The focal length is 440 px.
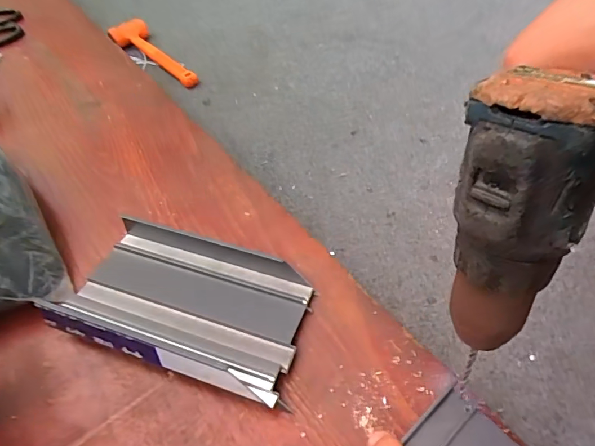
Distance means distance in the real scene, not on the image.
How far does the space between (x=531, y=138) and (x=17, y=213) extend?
0.383m

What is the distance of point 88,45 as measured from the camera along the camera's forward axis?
0.618 metres

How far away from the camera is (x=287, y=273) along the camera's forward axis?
0.364 meters

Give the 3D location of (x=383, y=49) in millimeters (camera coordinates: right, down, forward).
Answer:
(179, -362, 907)

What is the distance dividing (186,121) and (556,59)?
39.1 centimetres

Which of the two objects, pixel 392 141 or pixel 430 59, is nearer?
pixel 392 141

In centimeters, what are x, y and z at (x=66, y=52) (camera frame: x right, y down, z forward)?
(-32.6, -24.1, 61.5)

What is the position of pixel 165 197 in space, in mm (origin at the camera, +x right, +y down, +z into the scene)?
(-133, -25, 438)

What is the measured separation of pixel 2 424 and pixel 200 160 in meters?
0.284

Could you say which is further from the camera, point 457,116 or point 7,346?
point 457,116

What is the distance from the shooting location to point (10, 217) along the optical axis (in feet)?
1.181

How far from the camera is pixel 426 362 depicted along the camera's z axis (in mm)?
323

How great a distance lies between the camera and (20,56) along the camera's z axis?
2.018ft

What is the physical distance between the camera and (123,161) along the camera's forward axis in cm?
47.8

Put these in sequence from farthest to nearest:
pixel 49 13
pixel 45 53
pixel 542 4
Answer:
pixel 542 4 > pixel 49 13 > pixel 45 53

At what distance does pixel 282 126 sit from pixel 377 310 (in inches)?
18.92

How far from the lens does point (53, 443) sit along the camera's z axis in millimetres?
298

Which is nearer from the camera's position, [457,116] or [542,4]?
[457,116]

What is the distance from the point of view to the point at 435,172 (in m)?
0.678

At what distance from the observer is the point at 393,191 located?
2.148ft

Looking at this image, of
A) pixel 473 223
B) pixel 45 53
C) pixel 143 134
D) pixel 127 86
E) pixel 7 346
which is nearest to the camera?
pixel 473 223

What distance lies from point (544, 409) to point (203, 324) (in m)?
0.366

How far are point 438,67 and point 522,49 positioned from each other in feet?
2.329
